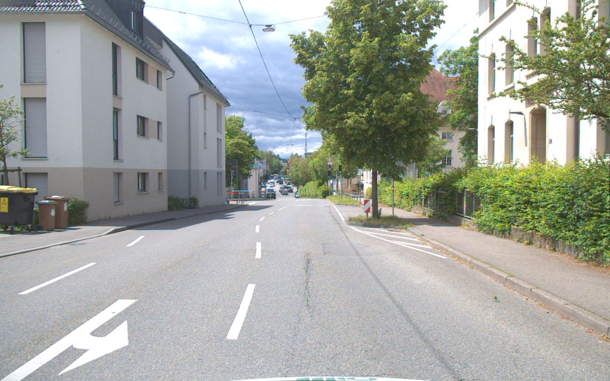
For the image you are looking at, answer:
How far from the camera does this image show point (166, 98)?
1227 inches

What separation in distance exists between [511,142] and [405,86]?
29.6 feet

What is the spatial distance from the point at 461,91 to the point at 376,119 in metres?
29.3

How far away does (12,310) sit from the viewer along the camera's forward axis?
6279 millimetres

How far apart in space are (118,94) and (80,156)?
501 centimetres

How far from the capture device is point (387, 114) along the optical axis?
1960cm

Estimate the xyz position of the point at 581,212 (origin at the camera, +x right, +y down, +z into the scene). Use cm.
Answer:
(530, 48, 1002)

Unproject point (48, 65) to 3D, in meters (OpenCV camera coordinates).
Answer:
(-10.35, -4.60, 20.33)

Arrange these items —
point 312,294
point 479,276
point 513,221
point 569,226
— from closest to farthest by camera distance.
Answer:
point 312,294
point 479,276
point 569,226
point 513,221

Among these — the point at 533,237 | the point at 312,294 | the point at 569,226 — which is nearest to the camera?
the point at 312,294

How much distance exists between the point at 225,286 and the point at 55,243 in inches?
313

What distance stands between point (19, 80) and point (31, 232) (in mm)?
7637

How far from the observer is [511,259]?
9.92m

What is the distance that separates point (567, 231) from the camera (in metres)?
10.3

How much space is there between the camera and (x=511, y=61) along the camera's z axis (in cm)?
955

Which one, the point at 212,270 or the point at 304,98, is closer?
the point at 212,270

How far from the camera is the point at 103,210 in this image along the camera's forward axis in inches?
873

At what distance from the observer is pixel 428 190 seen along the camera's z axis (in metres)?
24.6

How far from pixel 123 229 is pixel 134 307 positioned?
40.6ft

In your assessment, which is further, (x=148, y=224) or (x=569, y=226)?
(x=148, y=224)

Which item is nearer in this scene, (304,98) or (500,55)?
(500,55)

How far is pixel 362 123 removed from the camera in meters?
19.9

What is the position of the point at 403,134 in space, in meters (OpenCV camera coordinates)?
(3.77, -2.06, 20.77)
